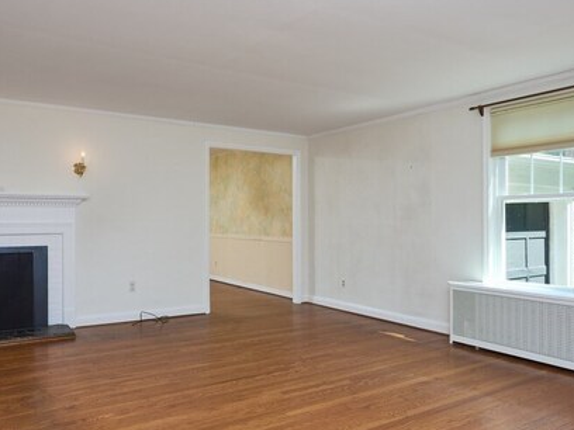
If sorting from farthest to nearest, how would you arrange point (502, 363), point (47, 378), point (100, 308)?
point (100, 308), point (502, 363), point (47, 378)

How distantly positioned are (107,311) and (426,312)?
3.64m

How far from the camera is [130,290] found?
581 centimetres

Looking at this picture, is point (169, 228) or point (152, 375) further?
point (169, 228)

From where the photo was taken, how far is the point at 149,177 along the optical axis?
19.7 feet

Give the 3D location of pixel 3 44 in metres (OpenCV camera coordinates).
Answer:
(-2.02, -1.21, 3.54)

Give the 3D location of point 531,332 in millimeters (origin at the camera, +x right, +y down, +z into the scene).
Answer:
(2067, 1014, 4391)

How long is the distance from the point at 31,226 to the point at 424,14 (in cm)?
421

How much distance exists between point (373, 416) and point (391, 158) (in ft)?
12.2

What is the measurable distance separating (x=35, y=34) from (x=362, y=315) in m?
4.74

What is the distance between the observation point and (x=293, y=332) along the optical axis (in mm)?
5425

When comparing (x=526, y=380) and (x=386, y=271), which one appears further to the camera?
(x=386, y=271)

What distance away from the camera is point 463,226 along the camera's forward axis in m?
5.34

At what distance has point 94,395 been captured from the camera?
129 inches

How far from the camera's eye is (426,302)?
18.6 ft

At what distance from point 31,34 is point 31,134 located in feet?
7.05

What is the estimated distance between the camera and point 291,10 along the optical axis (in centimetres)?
314

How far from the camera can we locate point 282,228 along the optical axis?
8168mm

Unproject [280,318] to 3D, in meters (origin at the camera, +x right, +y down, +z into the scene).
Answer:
(-0.09, 1.31, 6.21)

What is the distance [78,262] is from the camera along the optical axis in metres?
5.44

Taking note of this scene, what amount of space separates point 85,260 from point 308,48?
11.2ft

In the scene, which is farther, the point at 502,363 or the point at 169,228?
the point at 169,228

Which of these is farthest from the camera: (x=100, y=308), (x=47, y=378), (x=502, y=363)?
(x=100, y=308)
